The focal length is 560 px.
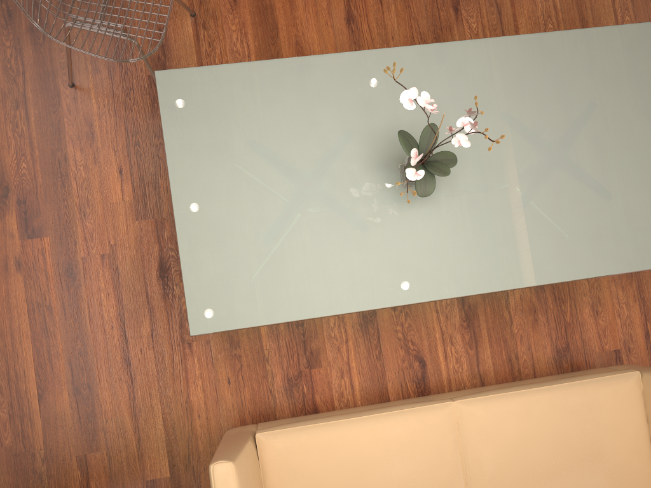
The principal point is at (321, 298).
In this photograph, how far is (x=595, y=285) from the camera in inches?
104

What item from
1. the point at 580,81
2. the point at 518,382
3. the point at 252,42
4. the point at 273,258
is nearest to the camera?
the point at 273,258

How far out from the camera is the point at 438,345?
2.55 metres

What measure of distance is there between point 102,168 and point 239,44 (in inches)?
33.0

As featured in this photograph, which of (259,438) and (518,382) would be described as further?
(518,382)

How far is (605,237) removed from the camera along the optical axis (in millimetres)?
2062

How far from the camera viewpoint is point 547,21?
8.87 feet

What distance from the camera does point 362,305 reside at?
77.4 inches

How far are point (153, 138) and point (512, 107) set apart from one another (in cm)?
151

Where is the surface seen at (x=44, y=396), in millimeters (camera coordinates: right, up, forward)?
(-1180, -416, 2387)

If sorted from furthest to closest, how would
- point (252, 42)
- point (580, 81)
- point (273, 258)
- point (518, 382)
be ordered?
point (252, 42) → point (518, 382) → point (580, 81) → point (273, 258)

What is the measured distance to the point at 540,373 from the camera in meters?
2.59

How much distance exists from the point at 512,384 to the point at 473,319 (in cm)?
37

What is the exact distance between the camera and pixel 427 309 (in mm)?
2559

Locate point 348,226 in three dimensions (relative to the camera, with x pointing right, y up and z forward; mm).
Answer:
(96, 254, 1979)

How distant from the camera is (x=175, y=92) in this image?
1957mm

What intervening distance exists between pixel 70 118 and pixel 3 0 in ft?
1.98

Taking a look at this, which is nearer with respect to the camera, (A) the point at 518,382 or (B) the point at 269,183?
(B) the point at 269,183

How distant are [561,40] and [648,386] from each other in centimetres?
136

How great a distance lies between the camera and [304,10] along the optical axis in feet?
8.53

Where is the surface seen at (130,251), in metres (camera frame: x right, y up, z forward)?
(-0.84, 0.21, 2.46)

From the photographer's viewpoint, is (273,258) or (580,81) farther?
(580,81)

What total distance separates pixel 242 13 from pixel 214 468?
6.65ft
